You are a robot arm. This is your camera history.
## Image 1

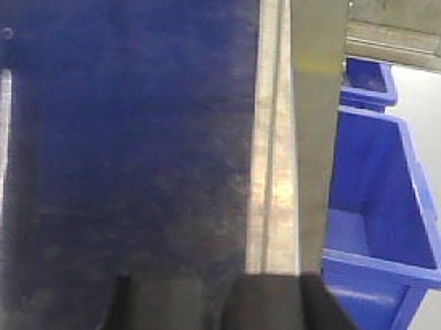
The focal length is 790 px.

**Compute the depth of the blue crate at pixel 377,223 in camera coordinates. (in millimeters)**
1376

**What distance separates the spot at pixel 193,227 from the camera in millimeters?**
324

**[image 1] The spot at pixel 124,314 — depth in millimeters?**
104

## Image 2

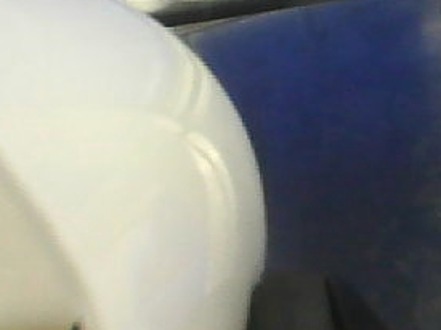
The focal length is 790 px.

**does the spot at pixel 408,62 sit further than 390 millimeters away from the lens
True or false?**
true

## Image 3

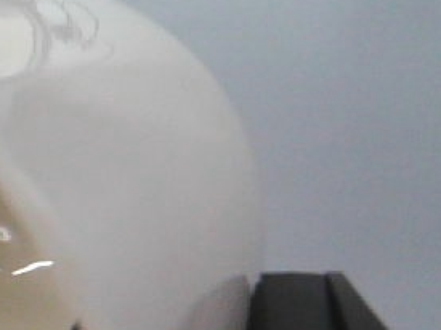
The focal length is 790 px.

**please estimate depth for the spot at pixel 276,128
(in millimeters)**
1486

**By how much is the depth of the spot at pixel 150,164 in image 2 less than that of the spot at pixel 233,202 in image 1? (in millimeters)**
244

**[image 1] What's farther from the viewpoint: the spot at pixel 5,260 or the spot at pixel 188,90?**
spot at pixel 188,90

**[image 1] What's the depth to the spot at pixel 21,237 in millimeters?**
316

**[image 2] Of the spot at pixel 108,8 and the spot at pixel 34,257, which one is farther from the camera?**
spot at pixel 34,257

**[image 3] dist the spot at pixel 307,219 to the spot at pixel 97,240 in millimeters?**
1267

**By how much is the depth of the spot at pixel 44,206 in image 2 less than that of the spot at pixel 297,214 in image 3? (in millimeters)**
1271

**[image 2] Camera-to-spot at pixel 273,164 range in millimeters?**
487

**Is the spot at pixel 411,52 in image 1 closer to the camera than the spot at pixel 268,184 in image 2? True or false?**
false

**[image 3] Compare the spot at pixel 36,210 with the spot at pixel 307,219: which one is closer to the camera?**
spot at pixel 36,210

